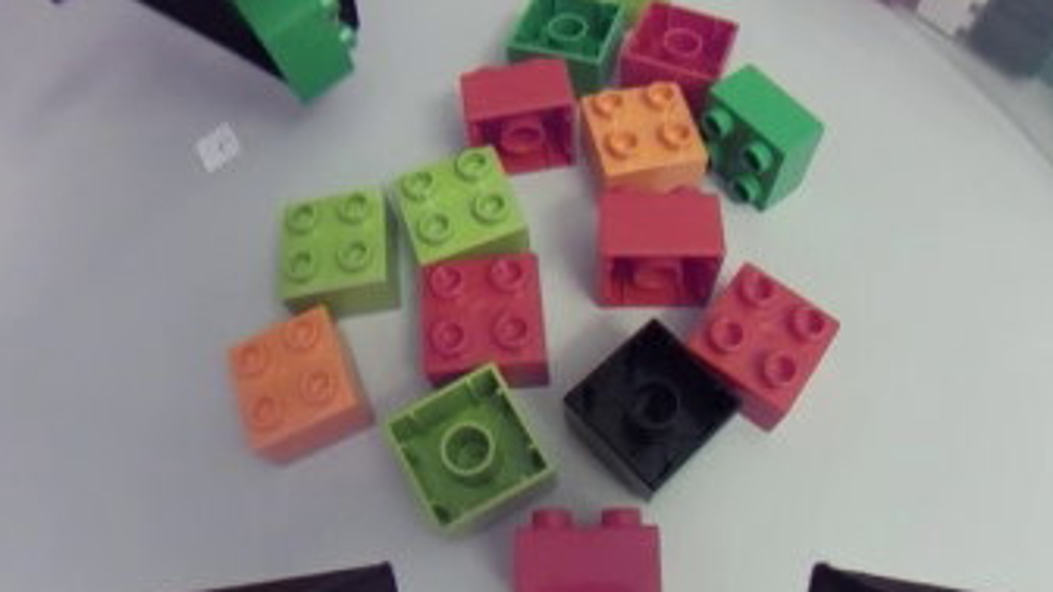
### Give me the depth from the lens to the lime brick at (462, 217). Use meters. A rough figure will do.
Looks like 0.19 m.

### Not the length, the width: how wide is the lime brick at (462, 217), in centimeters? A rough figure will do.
3 cm, roughly.

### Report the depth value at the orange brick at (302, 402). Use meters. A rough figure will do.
It's 0.17 m away.

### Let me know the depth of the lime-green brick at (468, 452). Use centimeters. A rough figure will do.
I'd estimate 18 cm.

